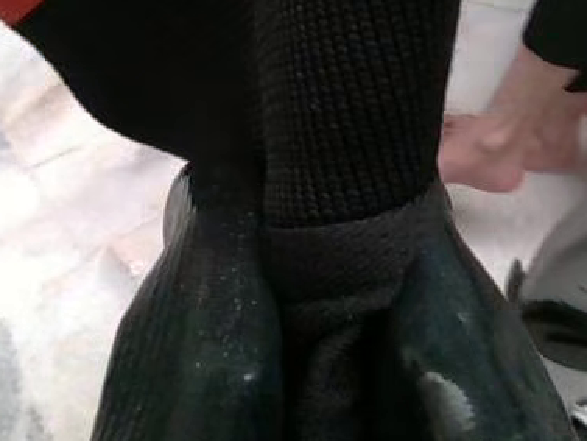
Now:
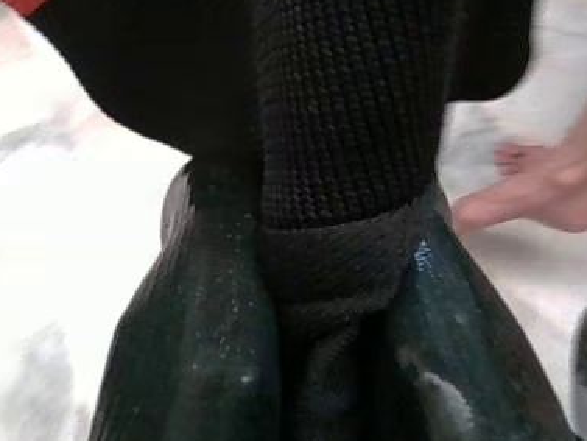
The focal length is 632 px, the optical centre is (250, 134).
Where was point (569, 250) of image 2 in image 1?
[497, 209]
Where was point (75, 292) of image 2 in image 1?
[18, 291]
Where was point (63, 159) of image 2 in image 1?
out of view
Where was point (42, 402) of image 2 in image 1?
out of view
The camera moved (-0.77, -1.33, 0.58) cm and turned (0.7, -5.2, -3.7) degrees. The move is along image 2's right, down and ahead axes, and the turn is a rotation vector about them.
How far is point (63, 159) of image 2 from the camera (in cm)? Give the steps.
In image 1: out of view, so can't triangulate
Estimated depth ≈ 105.8 cm
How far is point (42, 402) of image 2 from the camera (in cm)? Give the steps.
In image 1: out of view, so can't triangulate
Estimated depth ≈ 83.9 cm
